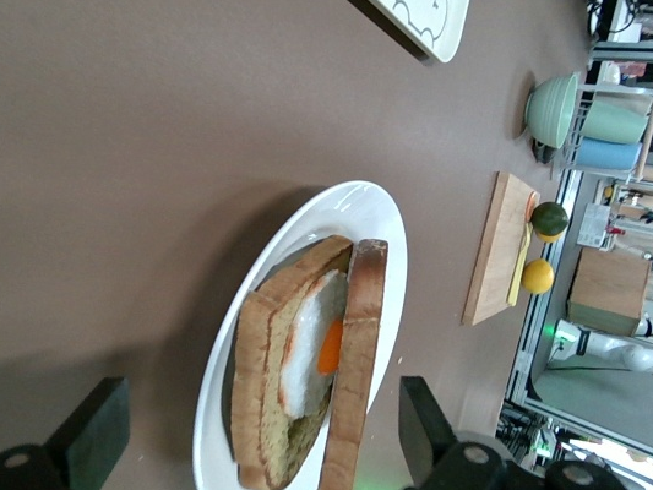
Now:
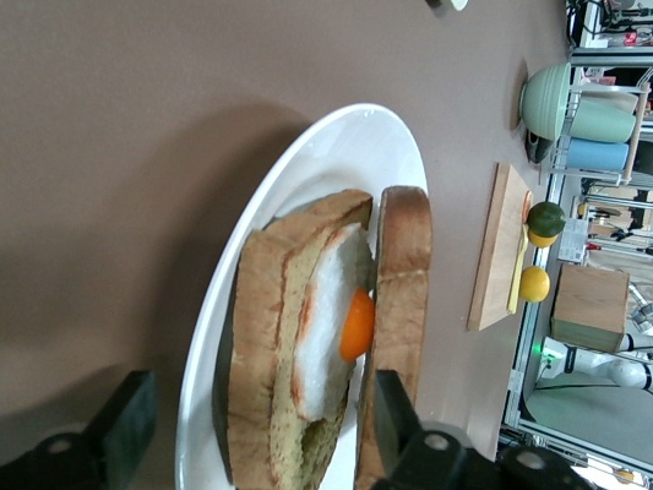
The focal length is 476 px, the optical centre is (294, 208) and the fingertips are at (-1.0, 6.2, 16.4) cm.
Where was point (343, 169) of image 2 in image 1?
[328, 224]
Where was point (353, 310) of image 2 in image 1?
[328, 338]
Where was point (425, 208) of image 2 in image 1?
[381, 270]
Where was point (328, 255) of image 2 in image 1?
[308, 302]
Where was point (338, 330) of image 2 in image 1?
[316, 354]
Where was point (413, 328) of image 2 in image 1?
[365, 360]
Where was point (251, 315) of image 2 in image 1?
[247, 351]
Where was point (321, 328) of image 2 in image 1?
[301, 355]
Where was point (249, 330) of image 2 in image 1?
[245, 360]
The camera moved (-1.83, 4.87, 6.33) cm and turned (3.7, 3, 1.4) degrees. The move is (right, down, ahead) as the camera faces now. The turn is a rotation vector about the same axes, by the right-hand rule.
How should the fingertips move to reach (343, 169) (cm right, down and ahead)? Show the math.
Match in image 1: (328, 224)
Lens distortion: small
Without the rotation = (328, 224) rotated by (-3.7, -3, -1.4) degrees = (304, 254)
Parallax in y = 254 - 169 = 85 px
Pixels from centre = 254 - 208 = 46 px
Depth = (focal length * move down - pixels from centre * move ahead) / parallax = (476 * 4.87 - 46 * 6.33) / 85 = (2318.12 - 291.18) / 85 = 2026.94 / 85 = 23.8 cm
Right of the camera = (x - centre x) * depth / focal length = (343 - 294) * 23.8 / 476 = 2.5 cm
Down from the camera = (y - centre y) * depth / focal length = (169 - 208) * 23.8 / 476 = -2.0 cm
Offset = (right, down, depth) - fingertips = (2.5, -2.0, 23.8) - (-1.0, 6.2, 16.4) = (3.5, -8.2, 7.4) cm
Is that point where the fingertips would close? no
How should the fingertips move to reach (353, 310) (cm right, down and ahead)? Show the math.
Match in image 1: (328, 338)
Lens distortion: small
Without the rotation = (328, 338) rotated by (-3.7, -3, -1.4) degrees = (307, 371)
Parallax in y = 371 - 310 = 61 px
Pixels from centre = 371 - 208 = 163 px
Depth = (focal length * move down - pixels from centre * move ahead) / parallax = (476 * 4.87 - 163 * 6.33) / 61 = (2318.12 - 1031.79) / 61 = 1286.33 / 61 = 21.1 cm
Right of the camera = (x - centre x) * depth / focal length = (353 - 294) * 21.1 / 476 = 2.6 cm
Down from the camera = (y - centre y) * depth / focal length = (310 - 208) * 21.1 / 476 = 4.5 cm
Offset = (right, down, depth) - fingertips = (2.6, 4.5, 21.1) - (-1.0, 6.2, 16.4) = (3.6, -1.7, 4.7) cm
Is that point where the fingertips would close? no
